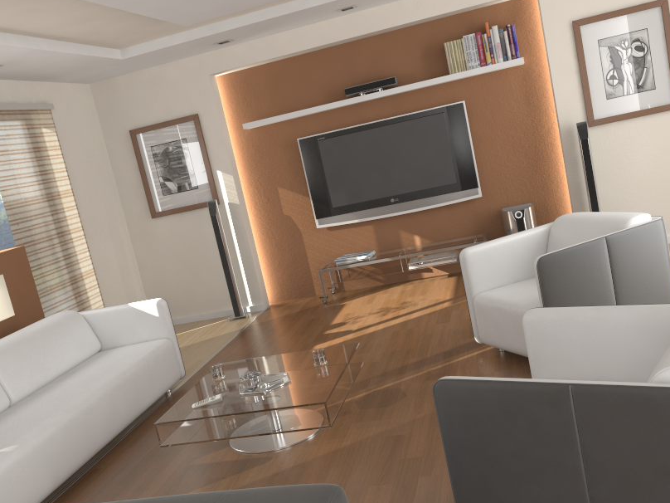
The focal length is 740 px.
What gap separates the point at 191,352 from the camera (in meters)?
6.17

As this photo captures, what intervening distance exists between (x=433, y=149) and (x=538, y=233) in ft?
7.59

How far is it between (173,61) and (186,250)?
1.82 meters

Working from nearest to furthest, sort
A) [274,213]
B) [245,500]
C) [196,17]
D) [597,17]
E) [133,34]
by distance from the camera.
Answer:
[245,500] → [196,17] → [133,34] → [597,17] → [274,213]

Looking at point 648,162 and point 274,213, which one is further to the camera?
point 274,213

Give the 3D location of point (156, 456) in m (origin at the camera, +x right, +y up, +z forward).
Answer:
(-0.98, -1.13, 4.00)

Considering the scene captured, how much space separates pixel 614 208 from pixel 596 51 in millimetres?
1332

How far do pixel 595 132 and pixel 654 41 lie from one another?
83cm

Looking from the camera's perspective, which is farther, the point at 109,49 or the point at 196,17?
the point at 109,49

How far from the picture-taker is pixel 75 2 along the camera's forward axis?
14.5 feet

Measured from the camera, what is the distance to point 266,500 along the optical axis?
2.46 m

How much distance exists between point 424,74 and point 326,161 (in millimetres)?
1199

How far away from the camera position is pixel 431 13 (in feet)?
21.0

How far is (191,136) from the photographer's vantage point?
7060mm

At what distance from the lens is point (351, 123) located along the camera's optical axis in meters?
6.98

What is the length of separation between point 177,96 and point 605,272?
453cm

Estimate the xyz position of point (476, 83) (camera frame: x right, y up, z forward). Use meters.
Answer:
(1.27, 1.51, 6.69)

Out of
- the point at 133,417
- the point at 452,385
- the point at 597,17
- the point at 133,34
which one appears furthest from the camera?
the point at 597,17

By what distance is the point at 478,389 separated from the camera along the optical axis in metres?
2.27

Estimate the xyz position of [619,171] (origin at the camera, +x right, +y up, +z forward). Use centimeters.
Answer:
(242, 68, 634)

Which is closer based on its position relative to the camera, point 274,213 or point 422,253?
point 422,253

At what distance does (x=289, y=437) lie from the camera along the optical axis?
3843 millimetres

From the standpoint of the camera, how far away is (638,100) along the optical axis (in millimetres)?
6204
